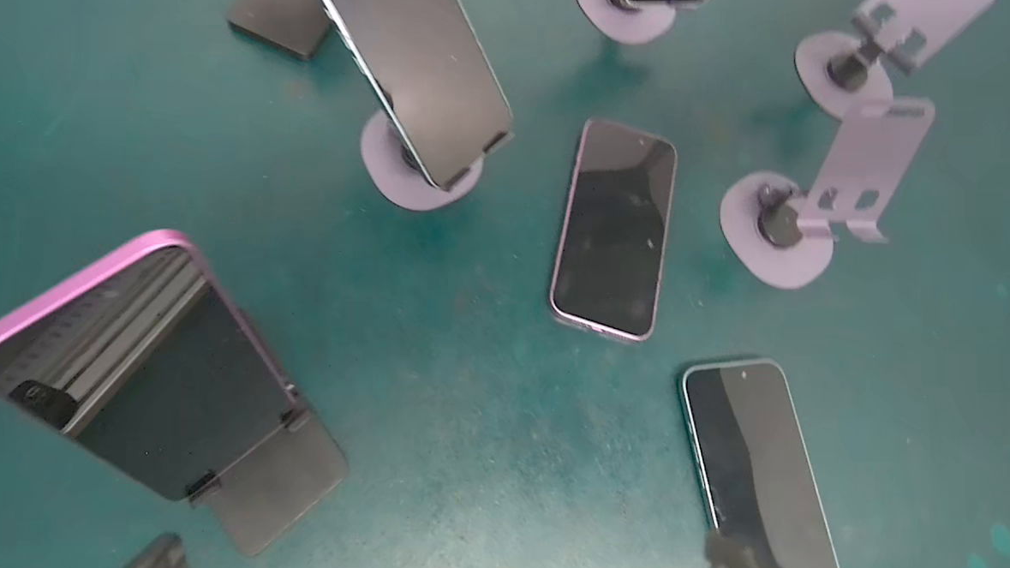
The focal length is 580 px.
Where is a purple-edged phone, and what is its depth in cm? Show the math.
Position in the image: (612, 231)
Edges: (597, 331), (636, 128)
Apparent size = √((636 - 597)² + (331 - 128)²) = 207 px
Real size ≈ 14.9 cm
Depth = focal length × real size / apparent size = 580 × 14.9 / 207 = 41.7 cm
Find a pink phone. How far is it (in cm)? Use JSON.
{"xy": [140, 374], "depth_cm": 21.3}
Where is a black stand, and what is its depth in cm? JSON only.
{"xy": [273, 490], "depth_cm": 32.0}
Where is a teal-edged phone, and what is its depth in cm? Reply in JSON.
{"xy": [757, 471], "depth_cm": 35.6}
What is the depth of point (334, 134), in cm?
41.1
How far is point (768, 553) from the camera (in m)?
0.341
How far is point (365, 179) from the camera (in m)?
0.401
